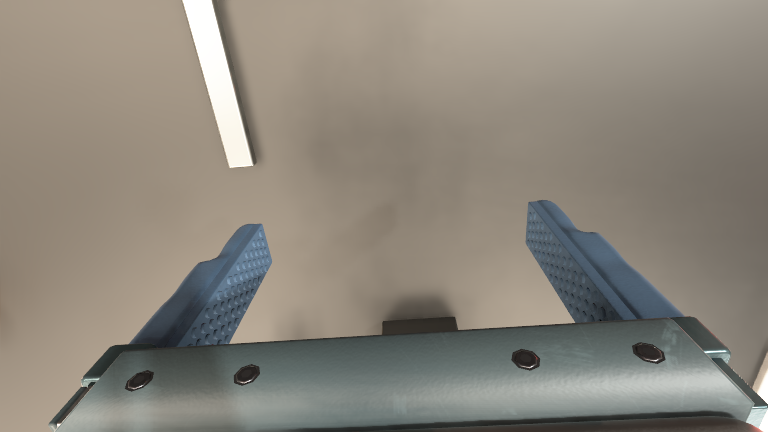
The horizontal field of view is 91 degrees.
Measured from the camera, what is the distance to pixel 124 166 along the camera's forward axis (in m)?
0.261

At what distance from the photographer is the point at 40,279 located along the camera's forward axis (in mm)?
303

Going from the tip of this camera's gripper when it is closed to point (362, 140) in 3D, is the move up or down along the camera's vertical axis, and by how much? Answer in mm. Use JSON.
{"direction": "up", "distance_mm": 57}

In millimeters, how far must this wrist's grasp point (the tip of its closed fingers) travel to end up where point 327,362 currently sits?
96

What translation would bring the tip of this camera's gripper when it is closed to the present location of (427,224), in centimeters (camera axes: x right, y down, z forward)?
(2.7, -0.1, 11.1)

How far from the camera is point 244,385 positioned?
0.223ft

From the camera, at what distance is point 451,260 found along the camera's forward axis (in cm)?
28.7

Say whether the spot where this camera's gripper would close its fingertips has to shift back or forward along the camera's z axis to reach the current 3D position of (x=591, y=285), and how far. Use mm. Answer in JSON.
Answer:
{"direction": "back", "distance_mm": 58}

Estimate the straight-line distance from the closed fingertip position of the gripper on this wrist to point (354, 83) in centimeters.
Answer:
11.6

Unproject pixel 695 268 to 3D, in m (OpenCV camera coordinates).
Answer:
(0.233, 0.039, 0.285)

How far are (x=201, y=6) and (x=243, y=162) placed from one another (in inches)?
3.56

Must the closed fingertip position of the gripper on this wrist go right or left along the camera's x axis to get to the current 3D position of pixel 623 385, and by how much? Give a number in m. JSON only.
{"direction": "right", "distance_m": 0.034}

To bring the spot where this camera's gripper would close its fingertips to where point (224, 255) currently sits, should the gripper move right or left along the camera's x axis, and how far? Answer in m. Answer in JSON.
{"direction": "left", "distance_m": 0.063}

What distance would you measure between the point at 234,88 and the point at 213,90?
0.042 feet

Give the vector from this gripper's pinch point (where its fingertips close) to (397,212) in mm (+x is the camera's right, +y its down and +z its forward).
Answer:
(5, -10, 108)

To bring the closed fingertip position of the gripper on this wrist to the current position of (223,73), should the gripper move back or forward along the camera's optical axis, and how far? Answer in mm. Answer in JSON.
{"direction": "forward", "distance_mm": 63}

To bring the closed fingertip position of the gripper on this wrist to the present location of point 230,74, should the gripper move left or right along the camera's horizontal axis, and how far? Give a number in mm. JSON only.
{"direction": "left", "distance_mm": 96}

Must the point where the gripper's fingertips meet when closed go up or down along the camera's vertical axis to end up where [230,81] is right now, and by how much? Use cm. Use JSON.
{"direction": "up", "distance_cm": 8.8}

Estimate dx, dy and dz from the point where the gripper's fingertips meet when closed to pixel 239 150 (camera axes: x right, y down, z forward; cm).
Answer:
(-9.8, -5.0, 8.3)

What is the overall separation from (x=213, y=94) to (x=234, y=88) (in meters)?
0.014
